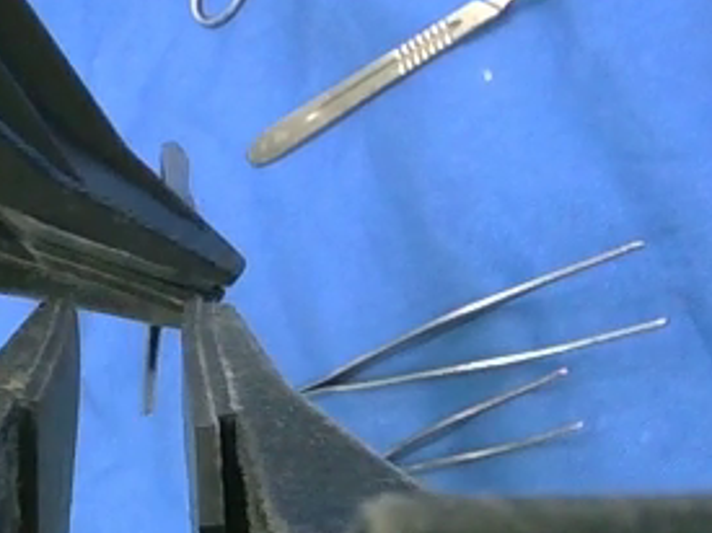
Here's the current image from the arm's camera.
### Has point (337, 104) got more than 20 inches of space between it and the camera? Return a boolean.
false

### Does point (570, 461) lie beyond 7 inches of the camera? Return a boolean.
true

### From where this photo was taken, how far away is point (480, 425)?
around 11.7 inches

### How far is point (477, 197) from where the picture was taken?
around 12.1 inches

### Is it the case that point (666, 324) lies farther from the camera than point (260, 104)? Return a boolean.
false

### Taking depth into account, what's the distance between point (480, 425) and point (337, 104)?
around 4.5 inches

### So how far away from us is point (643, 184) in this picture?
around 11.1 inches

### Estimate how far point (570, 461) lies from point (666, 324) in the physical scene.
around 1.7 inches

